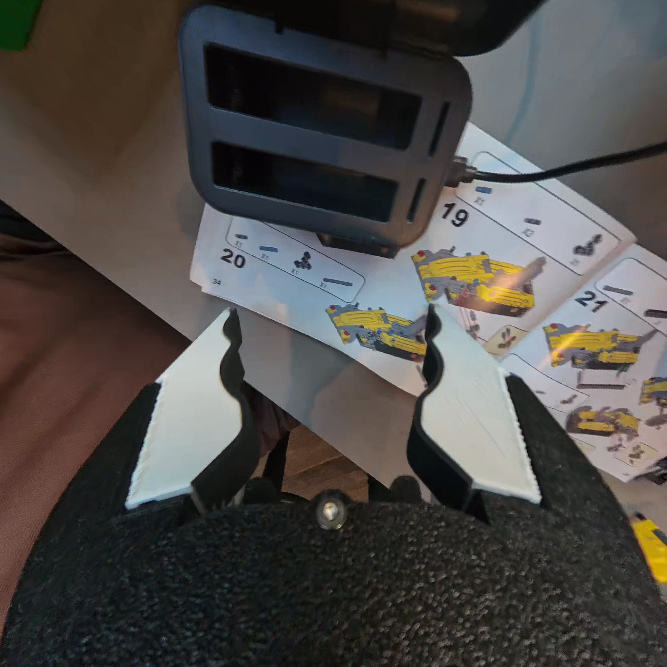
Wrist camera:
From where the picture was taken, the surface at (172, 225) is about 14.6 cm away.
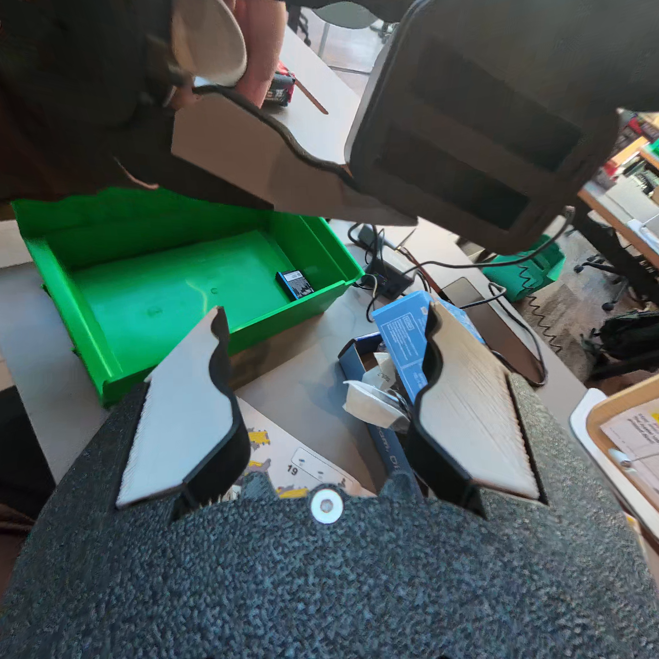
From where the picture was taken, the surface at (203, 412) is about 7.5 cm away.
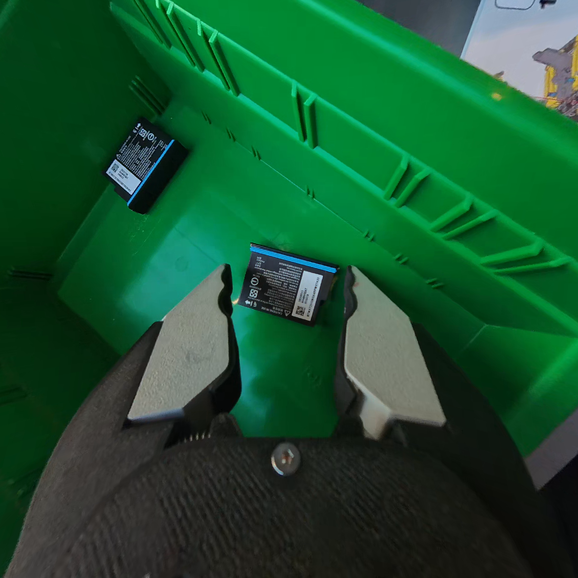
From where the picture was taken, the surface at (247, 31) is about 7.8 cm away.
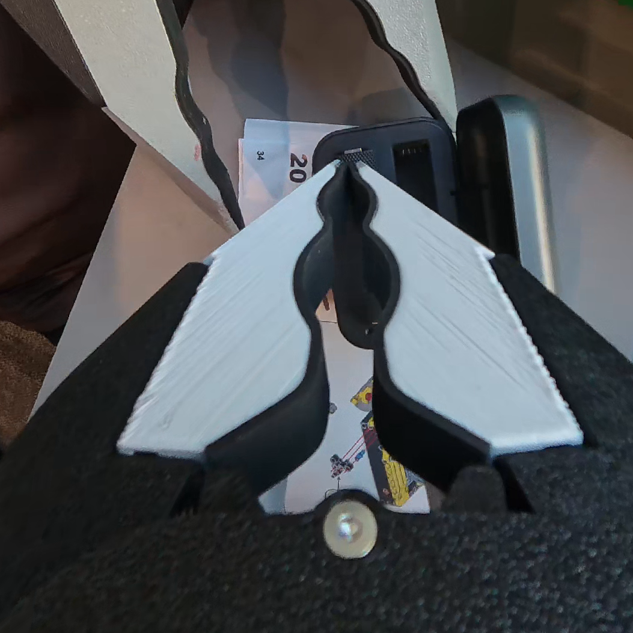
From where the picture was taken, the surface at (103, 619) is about 5.3 cm away.
